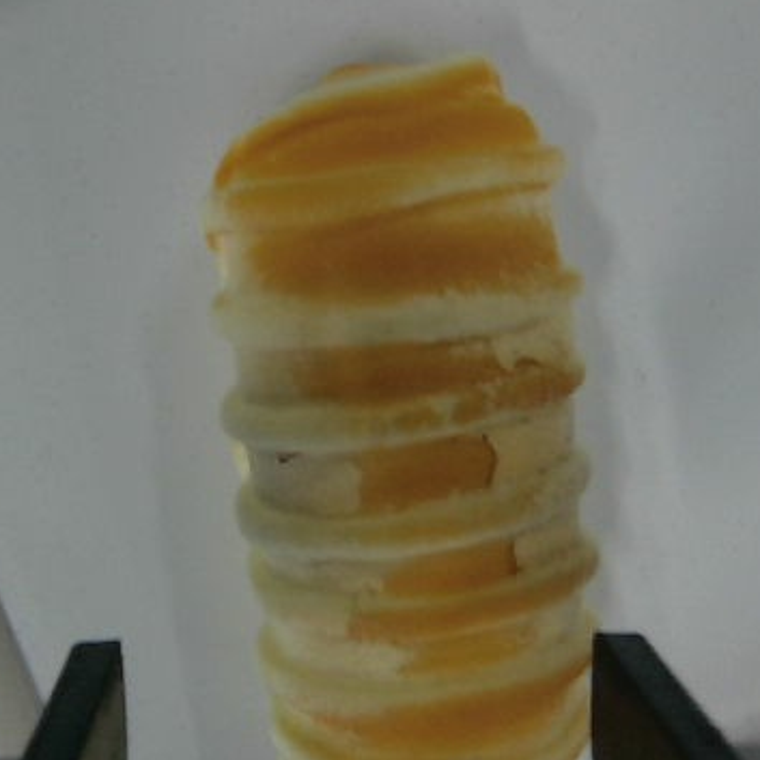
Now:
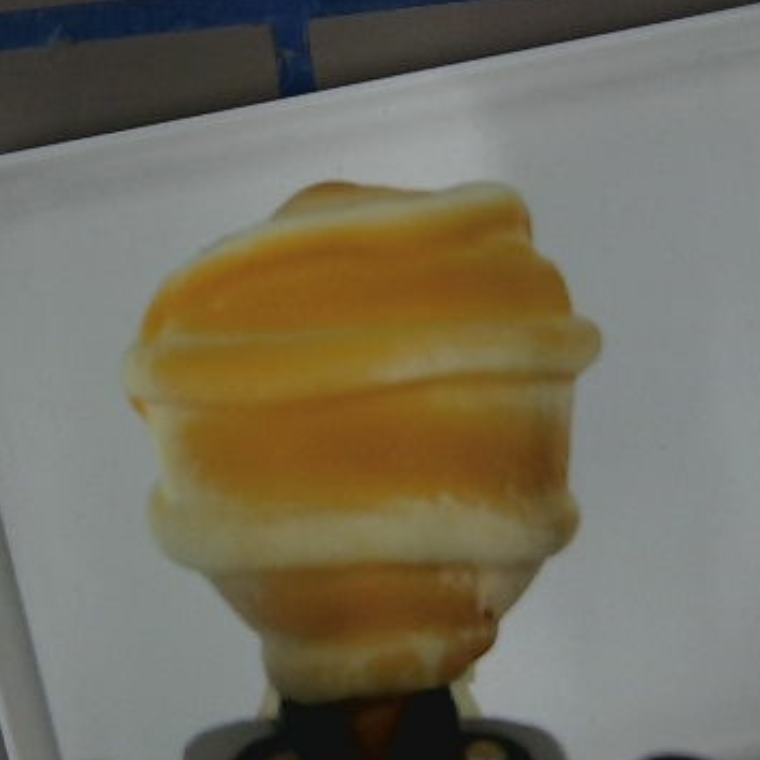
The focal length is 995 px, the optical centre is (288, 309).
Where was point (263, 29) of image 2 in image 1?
out of view
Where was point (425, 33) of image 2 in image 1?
out of view
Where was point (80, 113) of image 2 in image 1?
out of view
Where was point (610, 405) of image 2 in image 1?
[750, 209]
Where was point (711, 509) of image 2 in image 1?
out of view
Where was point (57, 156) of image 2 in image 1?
out of view
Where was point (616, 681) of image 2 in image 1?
out of view
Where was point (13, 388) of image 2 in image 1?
out of view
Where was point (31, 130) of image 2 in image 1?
out of view
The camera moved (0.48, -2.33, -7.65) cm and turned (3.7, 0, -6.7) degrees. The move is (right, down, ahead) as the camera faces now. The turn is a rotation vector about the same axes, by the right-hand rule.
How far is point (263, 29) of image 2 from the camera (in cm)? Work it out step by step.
Match in image 1: out of view, so can't triangulate
Depth by eye ≈ 26.6 cm
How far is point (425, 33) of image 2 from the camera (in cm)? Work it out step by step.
Match in image 1: out of view, so can't triangulate
Depth by eye ≈ 26.8 cm
